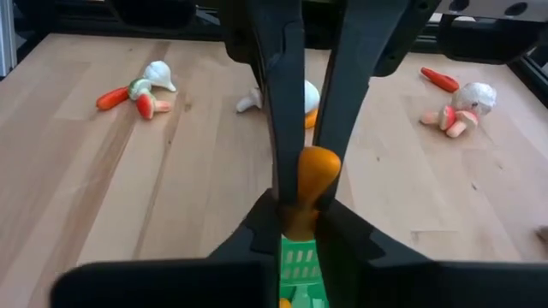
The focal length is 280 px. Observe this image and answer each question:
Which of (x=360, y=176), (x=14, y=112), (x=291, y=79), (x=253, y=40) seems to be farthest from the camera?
(x=14, y=112)

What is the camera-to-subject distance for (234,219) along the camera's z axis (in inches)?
9.77

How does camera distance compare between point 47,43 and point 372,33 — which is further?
point 47,43

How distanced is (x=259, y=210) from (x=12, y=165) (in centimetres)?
31.0

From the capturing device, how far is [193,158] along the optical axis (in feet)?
0.945

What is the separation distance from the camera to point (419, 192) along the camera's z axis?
28.0cm

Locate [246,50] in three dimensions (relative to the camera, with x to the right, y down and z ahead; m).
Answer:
(-0.013, -0.045, 0.118)

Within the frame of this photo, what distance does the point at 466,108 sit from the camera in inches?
13.08

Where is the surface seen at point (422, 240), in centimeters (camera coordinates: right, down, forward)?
(13.1, 7.6, 24.7)

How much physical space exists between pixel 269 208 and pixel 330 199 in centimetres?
2.0

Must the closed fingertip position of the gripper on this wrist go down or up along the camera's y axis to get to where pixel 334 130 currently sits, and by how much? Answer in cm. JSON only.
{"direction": "up", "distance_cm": 2.6}

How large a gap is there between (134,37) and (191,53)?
0.329 ft

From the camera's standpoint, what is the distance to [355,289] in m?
0.065

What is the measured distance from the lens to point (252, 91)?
0.337 metres

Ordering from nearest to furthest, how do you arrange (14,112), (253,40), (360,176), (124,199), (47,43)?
(253,40), (124,199), (360,176), (14,112), (47,43)

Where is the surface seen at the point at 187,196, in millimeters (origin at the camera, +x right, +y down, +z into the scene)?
(-83, 38, 260)

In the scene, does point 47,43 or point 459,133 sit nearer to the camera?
point 459,133

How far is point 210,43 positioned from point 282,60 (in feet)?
1.287

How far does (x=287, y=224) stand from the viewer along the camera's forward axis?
0.306 ft

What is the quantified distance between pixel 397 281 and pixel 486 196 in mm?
305

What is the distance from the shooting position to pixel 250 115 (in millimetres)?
334

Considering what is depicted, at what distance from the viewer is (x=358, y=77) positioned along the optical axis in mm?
81

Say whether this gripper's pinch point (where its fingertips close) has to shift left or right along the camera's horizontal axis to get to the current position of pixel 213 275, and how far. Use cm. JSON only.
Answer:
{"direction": "left", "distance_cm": 1.8}

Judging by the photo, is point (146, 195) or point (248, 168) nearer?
point (146, 195)

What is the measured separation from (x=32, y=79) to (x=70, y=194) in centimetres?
20.5

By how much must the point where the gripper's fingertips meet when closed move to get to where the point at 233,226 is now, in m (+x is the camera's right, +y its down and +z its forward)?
(-0.048, 0.043, 0.135)

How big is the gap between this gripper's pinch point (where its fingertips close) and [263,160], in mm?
186
